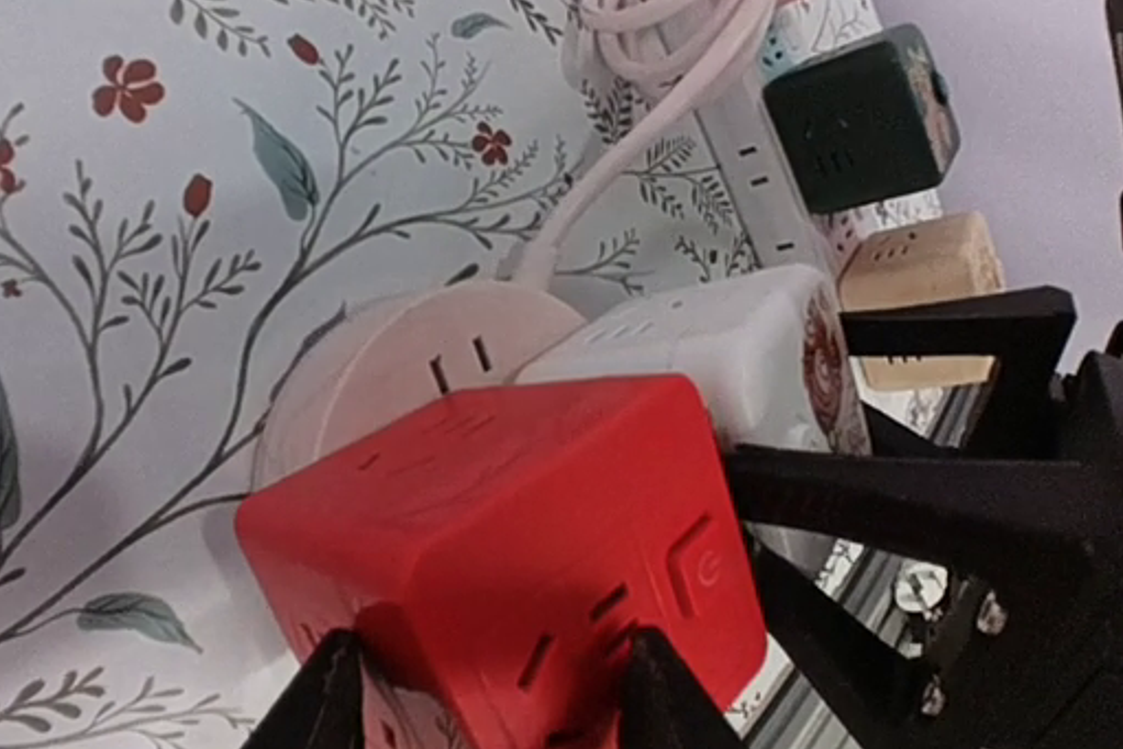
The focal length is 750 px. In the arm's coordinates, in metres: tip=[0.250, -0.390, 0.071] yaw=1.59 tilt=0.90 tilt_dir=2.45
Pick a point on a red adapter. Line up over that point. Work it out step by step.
Red adapter: at (493, 537)
Where the gripper would land: (492, 667)
Gap right in the image: about -0.007 m
Gap up in the image: about 0.020 m
Image right, in the arm's axes = (cos(yaw), sin(yaw)) = (cos(1.59), sin(1.59)) = (-0.019, 1.000)
Image up, in the arm's axes = (-sin(yaw), cos(yaw)) = (-1.000, -0.019)
Move = gap right * image right + gap up * image up = -0.007 * (-0.019, 1.000) + 0.020 * (-1.000, -0.019) = (-0.020, -0.007) m
Goal = tip + move = (0.250, -0.390) + (-0.020, -0.007) = (0.230, -0.397) m
Length of the move = sqrt((-0.020)^2 + (-0.007)^2) = 0.021 m
Lined up to begin with (within 0.02 m)? 0.021 >= 0.02, so no
